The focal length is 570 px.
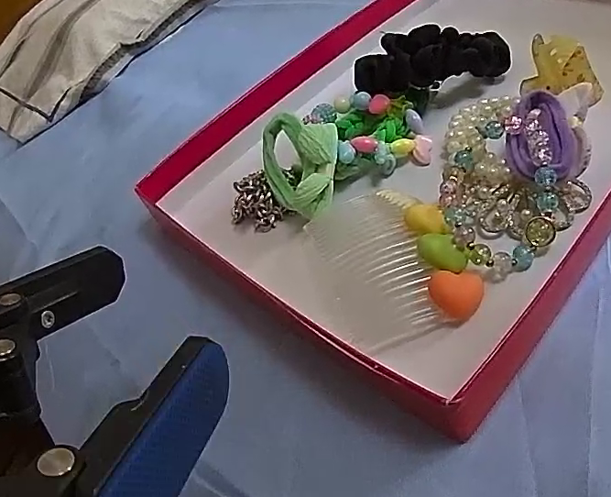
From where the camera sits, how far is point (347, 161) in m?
0.257

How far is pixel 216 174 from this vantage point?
31.9 centimetres

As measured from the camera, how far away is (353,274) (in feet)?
0.749

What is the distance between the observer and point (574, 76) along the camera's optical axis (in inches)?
8.90

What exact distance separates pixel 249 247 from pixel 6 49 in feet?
2.009

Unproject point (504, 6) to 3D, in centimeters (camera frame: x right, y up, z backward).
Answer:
(12.8, 16.1, -33.4)

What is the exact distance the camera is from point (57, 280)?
16.2 cm

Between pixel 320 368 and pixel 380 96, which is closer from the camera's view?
pixel 320 368

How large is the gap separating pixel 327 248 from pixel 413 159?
66mm

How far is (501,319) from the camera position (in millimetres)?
188

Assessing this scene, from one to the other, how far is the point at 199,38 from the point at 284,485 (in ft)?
1.417

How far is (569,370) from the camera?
6.49 inches

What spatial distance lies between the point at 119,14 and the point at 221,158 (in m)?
0.325

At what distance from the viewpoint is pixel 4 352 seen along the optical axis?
0.385 feet

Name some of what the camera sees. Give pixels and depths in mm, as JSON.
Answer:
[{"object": "red-walled tray", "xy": [519, 360], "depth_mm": 169}]

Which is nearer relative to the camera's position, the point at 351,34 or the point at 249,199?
the point at 249,199

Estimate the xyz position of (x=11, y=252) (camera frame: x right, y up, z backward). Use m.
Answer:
(-0.218, -0.009, -0.375)

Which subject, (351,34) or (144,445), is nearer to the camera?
(144,445)
